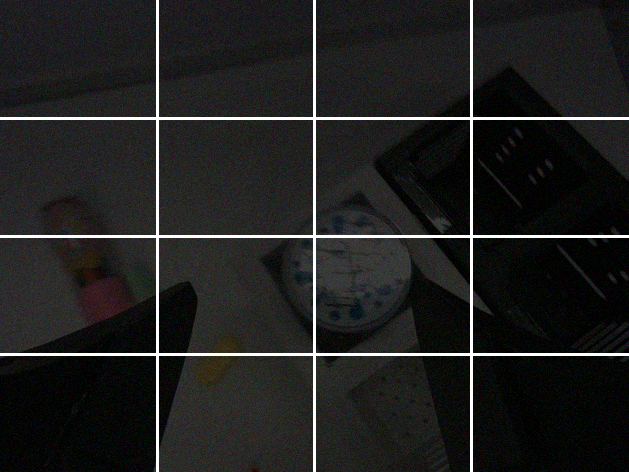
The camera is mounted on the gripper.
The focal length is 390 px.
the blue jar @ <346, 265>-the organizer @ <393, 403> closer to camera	blue jar
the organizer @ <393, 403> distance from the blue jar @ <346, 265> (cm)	17.4
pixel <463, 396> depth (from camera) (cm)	9.9
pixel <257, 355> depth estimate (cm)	34.6
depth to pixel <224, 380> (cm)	34.4
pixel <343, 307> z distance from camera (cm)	18.6
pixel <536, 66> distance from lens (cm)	38.6
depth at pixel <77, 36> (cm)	40.6
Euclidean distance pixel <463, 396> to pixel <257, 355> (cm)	27.1
